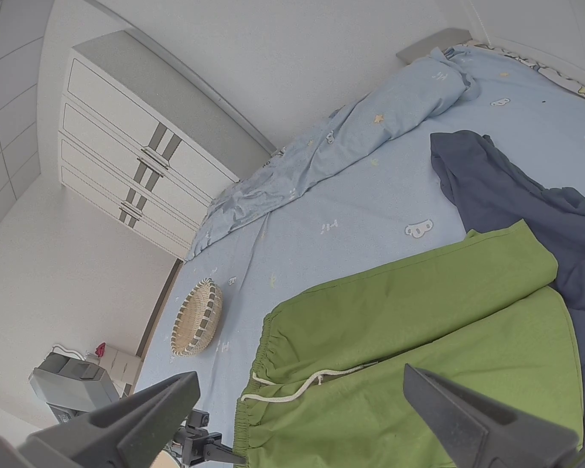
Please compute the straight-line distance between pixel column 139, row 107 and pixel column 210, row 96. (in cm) ~56.2 cm
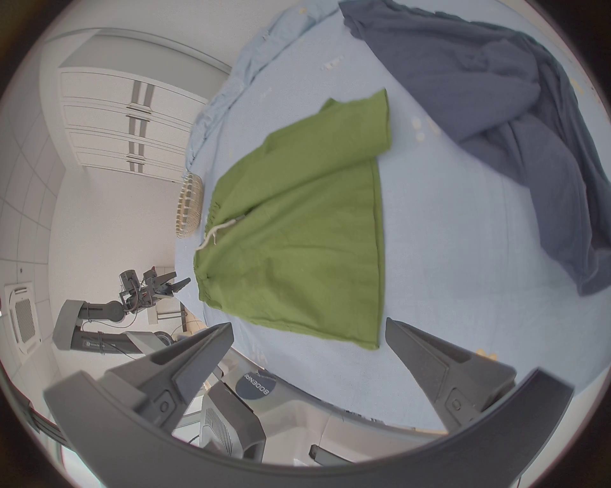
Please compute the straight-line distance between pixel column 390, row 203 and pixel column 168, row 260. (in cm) ~364.9 cm
